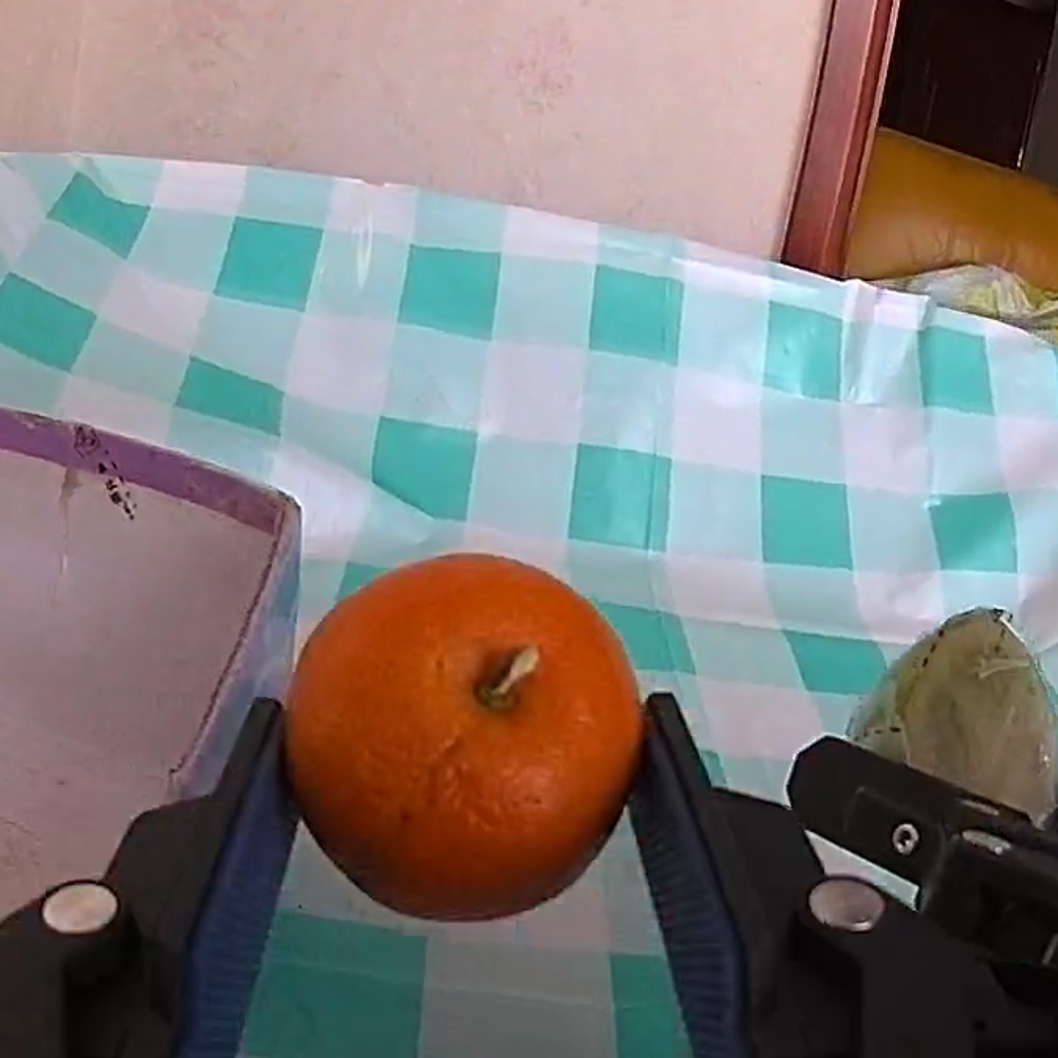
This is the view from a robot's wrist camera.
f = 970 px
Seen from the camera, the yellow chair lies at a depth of 141.6 centimeters.
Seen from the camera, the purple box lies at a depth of 29.1 centimeters.
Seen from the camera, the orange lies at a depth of 9.8 centimeters.
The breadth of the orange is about 3.9 centimeters.
